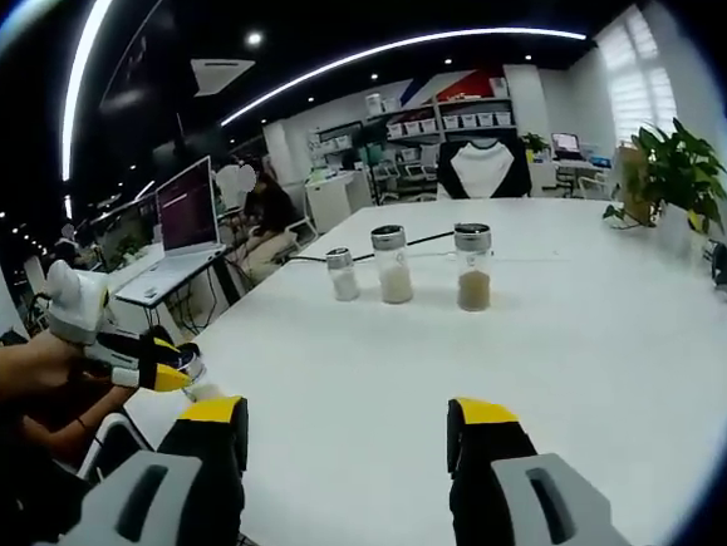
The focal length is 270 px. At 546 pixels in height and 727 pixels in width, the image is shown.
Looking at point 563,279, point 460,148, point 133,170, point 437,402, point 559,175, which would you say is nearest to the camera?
point 437,402

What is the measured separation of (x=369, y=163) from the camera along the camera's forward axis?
360.1 cm

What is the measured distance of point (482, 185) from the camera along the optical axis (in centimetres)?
106.9

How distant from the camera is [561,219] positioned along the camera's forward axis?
0.649m

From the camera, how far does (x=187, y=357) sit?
0.262 m

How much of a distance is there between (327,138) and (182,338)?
4.860m

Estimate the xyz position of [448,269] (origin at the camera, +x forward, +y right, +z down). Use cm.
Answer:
(52.3, 17.5, -0.9)

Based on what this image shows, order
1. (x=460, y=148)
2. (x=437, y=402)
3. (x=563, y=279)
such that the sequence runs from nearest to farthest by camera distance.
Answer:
(x=437, y=402), (x=563, y=279), (x=460, y=148)

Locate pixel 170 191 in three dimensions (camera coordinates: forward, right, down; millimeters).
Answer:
(634, -595, -264)

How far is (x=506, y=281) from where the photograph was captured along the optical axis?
1.417 feet

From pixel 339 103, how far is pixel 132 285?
544.8 centimetres

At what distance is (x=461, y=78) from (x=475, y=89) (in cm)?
33.8

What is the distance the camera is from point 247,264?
1955mm

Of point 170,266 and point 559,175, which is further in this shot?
point 559,175

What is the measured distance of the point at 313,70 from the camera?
3.291 meters

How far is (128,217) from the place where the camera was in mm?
3431

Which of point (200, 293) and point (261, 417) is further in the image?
point (200, 293)

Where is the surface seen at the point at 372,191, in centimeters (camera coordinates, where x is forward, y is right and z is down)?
(435.7, 15.9, -139.0)

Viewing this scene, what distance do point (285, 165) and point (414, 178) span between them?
2.981m

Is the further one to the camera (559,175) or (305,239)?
(559,175)

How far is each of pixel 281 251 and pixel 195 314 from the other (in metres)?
1.071

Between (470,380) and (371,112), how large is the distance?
535.2cm

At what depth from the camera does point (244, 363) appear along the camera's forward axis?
14.70 inches
